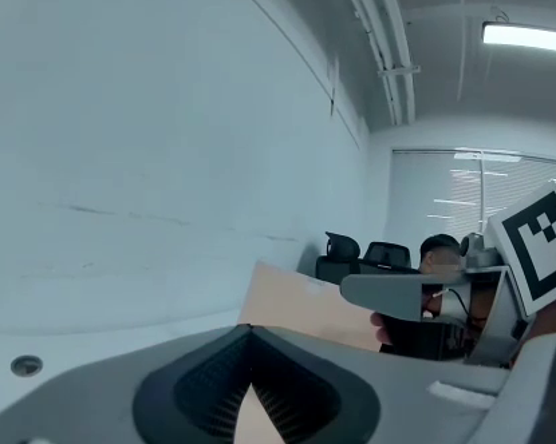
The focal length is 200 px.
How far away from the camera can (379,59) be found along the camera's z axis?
4.711 feet

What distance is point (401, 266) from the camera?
1.248 m

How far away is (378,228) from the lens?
2319 mm

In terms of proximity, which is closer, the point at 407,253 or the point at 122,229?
the point at 122,229

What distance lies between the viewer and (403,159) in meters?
2.318

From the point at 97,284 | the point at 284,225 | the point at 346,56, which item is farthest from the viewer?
the point at 346,56

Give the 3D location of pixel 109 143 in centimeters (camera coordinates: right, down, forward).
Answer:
(-39.5, -19.3, 36.6)

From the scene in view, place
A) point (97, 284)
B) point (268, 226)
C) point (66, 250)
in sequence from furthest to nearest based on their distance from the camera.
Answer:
point (268, 226)
point (97, 284)
point (66, 250)

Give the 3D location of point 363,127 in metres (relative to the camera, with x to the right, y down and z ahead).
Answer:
(1.056, -1.141, 2.280)

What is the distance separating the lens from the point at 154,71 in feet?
1.388

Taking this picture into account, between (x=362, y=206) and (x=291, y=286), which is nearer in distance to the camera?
(x=291, y=286)

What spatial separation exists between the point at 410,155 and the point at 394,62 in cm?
116.4

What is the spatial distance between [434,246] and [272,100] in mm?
1084

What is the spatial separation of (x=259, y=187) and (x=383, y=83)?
1.936m

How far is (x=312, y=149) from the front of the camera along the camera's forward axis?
1201mm

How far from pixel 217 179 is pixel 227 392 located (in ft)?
2.115

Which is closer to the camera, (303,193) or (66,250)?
(66,250)

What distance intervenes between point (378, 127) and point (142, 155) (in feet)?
9.498

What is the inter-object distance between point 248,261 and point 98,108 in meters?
0.719

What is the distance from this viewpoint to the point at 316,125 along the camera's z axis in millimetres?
1235

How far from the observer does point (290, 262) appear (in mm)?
1095

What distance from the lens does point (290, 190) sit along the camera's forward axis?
3.369ft

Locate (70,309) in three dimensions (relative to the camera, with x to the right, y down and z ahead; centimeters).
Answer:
(-48.2, 20.8, 30.4)
